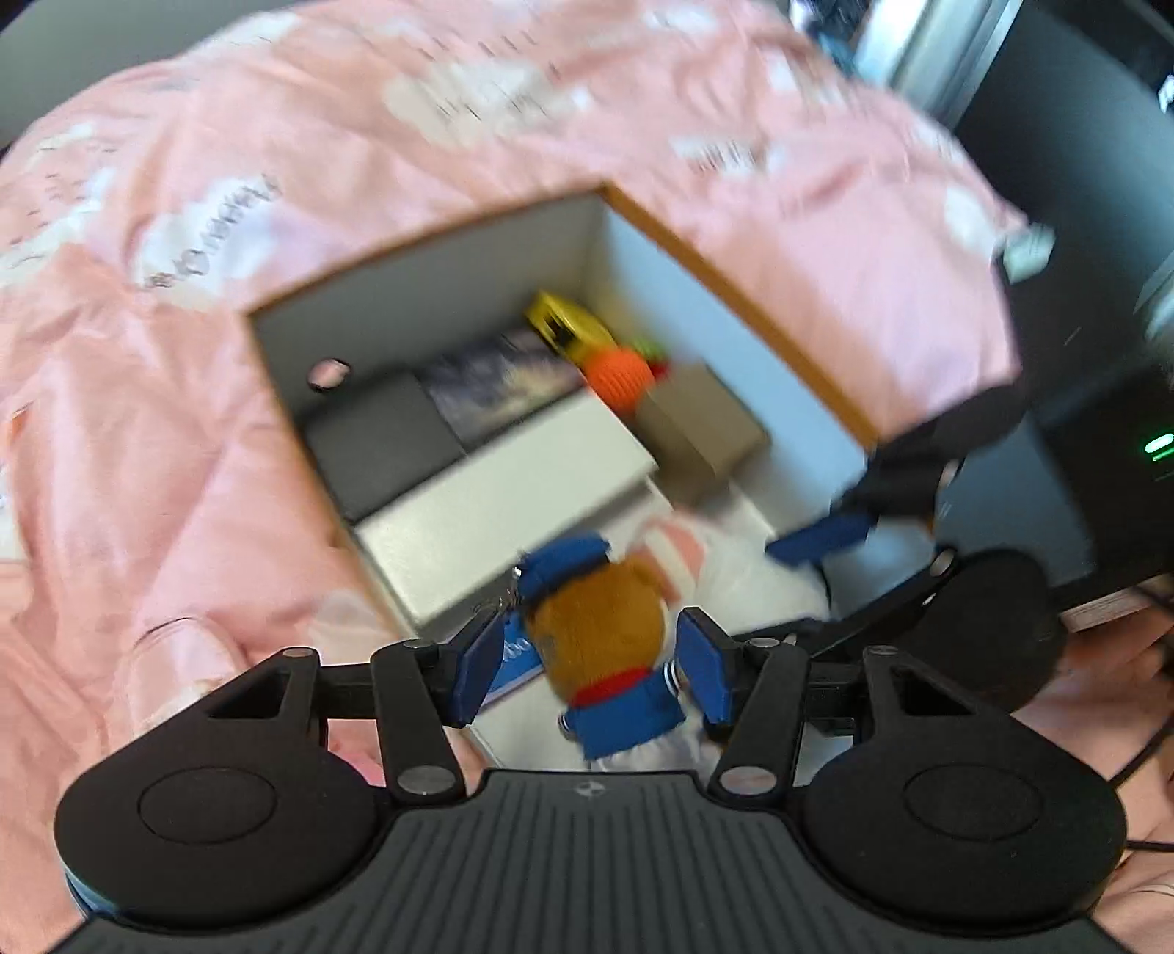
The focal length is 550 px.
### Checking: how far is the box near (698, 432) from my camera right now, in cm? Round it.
25 cm

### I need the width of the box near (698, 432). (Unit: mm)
58 mm

